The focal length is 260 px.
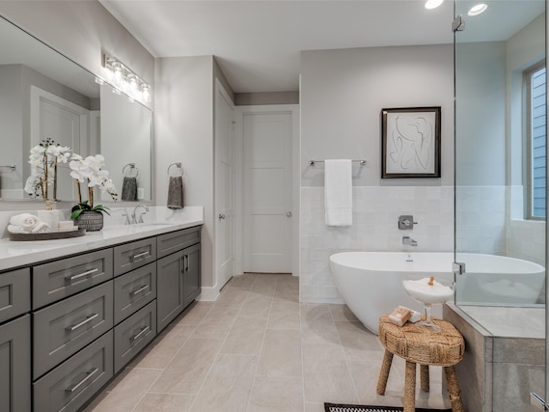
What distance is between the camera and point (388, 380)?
1.55 m

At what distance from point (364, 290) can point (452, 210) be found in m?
1.43

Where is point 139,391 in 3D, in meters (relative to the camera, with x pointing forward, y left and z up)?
(1.43, 0.73, -1.01)

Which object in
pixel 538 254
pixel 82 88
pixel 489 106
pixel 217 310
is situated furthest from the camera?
pixel 217 310

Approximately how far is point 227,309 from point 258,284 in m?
0.84

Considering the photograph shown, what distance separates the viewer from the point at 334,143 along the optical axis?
9.03 ft

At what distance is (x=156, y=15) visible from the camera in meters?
2.21

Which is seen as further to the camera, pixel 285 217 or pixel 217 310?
pixel 285 217

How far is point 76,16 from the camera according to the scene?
6.04ft

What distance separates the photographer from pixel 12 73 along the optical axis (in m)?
1.39

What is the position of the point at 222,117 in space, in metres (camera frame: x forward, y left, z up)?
(3.19, 0.63, 1.07)

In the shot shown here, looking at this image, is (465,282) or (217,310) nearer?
(465,282)

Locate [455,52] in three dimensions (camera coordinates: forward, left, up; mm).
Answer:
(1522, -1039, 878)

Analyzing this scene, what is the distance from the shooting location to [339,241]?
2.75m

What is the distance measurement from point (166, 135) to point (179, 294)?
163 cm

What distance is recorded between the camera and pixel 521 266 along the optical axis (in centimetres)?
136

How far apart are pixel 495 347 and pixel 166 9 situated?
2972 millimetres

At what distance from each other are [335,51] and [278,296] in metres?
2.67

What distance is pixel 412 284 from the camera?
1364 mm

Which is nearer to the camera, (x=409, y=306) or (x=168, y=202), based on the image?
(x=409, y=306)

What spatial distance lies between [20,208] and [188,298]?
55.4 inches

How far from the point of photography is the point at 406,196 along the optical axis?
8.91 feet

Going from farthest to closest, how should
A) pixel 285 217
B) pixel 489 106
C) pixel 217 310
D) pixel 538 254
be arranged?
pixel 285 217, pixel 217 310, pixel 489 106, pixel 538 254
